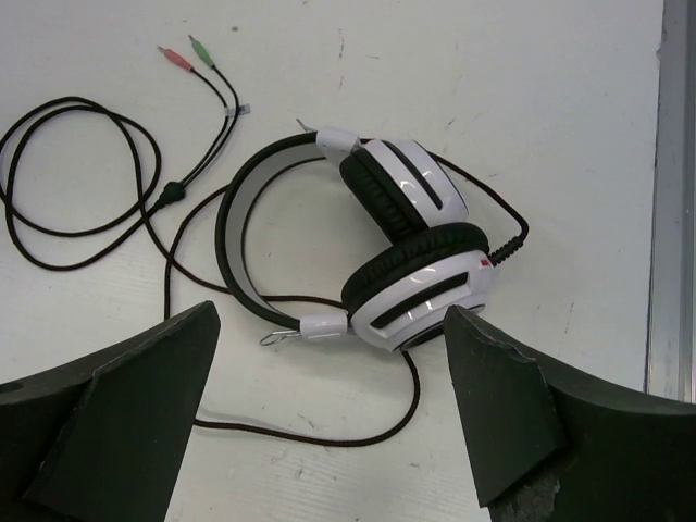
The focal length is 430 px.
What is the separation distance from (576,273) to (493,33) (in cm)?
23.1

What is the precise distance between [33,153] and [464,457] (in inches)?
18.53

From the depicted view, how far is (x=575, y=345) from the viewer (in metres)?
0.311

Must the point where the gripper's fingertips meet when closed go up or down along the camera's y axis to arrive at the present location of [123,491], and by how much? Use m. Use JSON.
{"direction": "down", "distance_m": 0.030}

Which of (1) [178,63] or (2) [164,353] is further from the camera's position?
(1) [178,63]

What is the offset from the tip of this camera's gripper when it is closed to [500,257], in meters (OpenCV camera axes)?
(0.104, -0.023, 0.122)

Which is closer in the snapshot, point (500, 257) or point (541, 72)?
point (500, 257)

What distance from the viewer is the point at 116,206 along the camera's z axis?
38.3 cm

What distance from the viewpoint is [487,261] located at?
0.252 m

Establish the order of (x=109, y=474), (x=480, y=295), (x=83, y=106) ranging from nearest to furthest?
(x=109, y=474) → (x=480, y=295) → (x=83, y=106)

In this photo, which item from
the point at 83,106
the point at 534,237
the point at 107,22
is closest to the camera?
the point at 534,237

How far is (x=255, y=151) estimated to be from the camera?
38.1 centimetres

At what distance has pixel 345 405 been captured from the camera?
0.319m

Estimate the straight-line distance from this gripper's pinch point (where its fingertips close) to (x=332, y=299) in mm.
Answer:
191

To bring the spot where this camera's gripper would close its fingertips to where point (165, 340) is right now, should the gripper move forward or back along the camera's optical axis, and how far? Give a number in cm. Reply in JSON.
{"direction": "back", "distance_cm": 4.1}

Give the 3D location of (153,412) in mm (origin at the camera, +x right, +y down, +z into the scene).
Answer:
(-47, 35, 102)

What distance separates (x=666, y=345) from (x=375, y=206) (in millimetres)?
240

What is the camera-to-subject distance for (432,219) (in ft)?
0.848

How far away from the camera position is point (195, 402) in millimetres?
128

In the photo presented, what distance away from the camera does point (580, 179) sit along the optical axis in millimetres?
342

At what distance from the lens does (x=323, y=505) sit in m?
0.303

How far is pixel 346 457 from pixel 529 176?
263mm

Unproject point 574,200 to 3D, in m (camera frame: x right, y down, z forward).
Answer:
(0.181, -0.054, 0.338)

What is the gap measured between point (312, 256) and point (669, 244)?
0.918 feet

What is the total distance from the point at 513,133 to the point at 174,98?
1.030ft

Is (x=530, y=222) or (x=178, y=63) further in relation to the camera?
(x=178, y=63)

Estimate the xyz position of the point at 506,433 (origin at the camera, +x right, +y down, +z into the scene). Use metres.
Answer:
(0.035, 0.037, 0.094)
